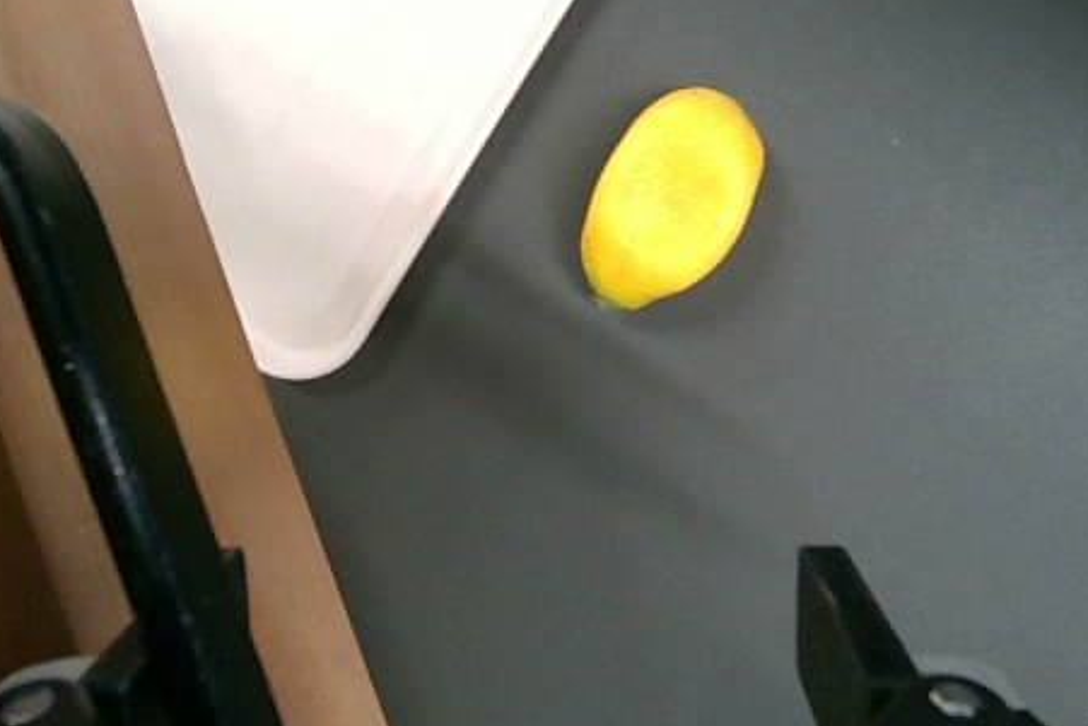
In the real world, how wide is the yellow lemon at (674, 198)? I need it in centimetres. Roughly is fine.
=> 5
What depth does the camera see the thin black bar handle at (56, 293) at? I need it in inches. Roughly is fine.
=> 4
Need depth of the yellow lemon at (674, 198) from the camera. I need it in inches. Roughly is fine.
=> 13
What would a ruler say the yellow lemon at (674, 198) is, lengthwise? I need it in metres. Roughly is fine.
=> 0.09
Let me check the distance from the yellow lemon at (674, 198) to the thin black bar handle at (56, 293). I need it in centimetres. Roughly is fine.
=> 24
